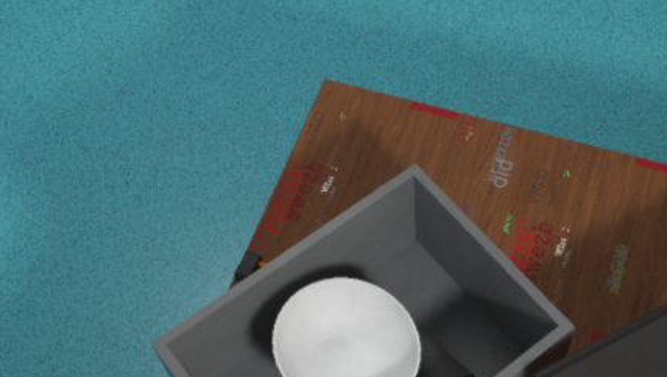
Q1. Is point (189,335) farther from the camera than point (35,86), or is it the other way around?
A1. Point (35,86)

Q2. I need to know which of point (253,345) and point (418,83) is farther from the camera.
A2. Point (418,83)

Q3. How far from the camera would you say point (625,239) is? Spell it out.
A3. One hundred forty-three centimetres

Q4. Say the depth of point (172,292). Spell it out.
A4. Two hundred fifty centimetres

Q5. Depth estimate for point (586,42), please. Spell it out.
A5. Two hundred eighty-two centimetres

